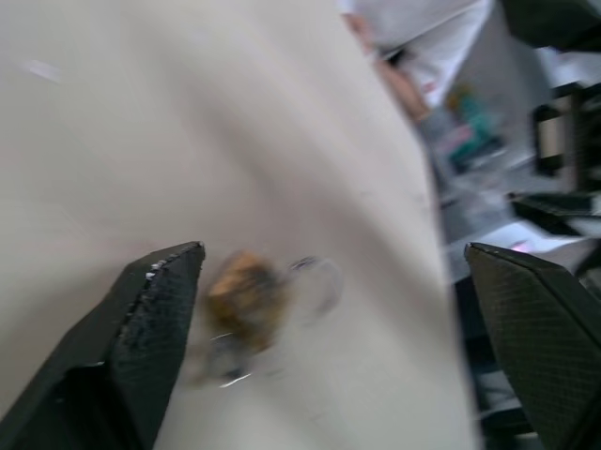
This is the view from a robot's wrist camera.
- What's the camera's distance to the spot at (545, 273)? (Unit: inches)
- 2.9 inches
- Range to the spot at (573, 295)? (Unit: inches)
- 2.6 inches
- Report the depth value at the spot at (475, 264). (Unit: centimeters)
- 9.7 centimeters
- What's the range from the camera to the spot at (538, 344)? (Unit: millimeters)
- 70 millimeters
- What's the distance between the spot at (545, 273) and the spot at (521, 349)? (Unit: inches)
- 0.7 inches
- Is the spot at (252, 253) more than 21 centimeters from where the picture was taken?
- no
